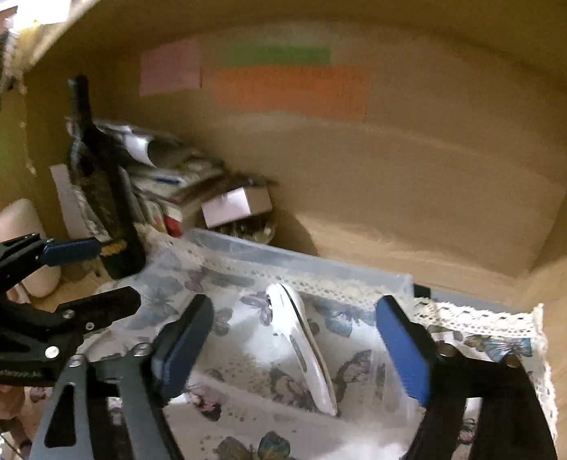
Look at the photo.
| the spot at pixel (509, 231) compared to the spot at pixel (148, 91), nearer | The spot at pixel (509, 231). |
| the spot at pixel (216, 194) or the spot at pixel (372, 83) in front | The spot at pixel (372, 83). |
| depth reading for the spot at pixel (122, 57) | 318 millimeters. |
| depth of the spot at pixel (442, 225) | 285 millimeters. |
